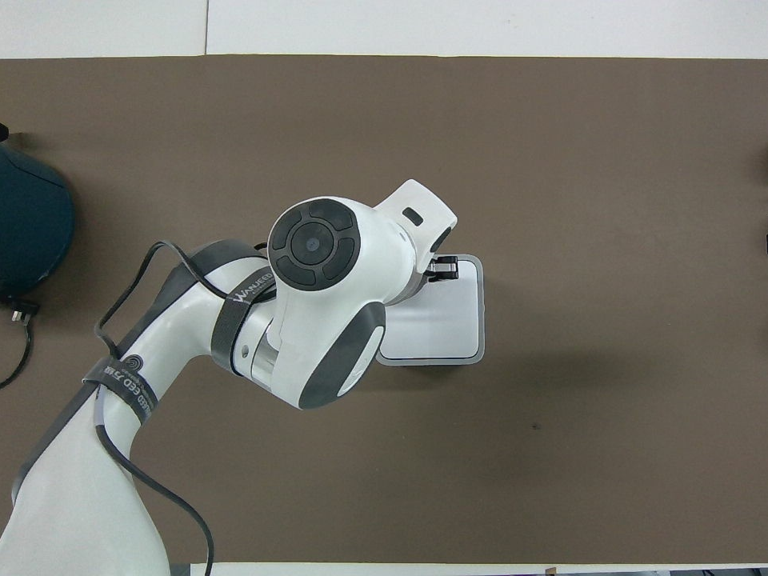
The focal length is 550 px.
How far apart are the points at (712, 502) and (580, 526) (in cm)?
20.2
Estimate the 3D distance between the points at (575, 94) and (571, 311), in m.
0.353
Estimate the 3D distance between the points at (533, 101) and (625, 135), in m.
0.158
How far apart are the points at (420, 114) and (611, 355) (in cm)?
48.9
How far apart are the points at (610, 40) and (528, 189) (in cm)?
29.1
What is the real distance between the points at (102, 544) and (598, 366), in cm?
68.7
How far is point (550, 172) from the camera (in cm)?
88.0
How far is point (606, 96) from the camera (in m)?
0.889
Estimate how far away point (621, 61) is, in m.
0.896
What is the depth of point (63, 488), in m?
0.345
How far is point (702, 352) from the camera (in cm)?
84.7
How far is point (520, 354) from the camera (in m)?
0.847
